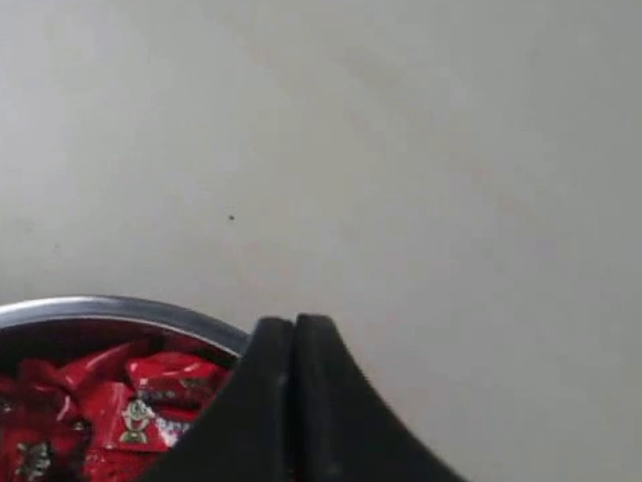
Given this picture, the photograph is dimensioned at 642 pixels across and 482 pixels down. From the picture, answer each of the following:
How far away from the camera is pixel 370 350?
0.268 m

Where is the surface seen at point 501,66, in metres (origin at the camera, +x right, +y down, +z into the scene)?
(0.084, -0.082, 0.307)

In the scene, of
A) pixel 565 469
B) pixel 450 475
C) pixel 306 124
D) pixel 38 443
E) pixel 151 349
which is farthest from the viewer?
pixel 306 124

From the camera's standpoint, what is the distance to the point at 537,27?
31.4 cm

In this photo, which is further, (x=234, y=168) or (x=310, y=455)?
(x=234, y=168)

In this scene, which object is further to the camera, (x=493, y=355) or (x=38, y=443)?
(x=493, y=355)

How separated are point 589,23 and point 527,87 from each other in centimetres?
4.9

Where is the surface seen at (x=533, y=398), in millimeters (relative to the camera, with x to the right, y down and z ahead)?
(83, 61, 269)

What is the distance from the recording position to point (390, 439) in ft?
0.261

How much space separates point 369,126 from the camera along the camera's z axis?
0.293 metres

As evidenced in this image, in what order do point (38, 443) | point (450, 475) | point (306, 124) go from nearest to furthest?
point (450, 475)
point (38, 443)
point (306, 124)

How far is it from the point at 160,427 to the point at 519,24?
24.0 centimetres

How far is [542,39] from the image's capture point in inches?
12.32

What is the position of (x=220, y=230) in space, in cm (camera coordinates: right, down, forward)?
(-4.2, -0.4, 27.4)

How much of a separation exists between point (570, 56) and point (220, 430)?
0.287 meters

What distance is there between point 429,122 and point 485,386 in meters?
0.115

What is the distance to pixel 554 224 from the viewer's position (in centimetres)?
28.9

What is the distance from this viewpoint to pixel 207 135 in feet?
0.932

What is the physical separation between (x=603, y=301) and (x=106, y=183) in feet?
0.701

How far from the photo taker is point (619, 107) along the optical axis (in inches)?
12.10

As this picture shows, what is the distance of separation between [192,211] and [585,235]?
0.168 m

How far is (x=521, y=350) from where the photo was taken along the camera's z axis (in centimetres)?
27.4
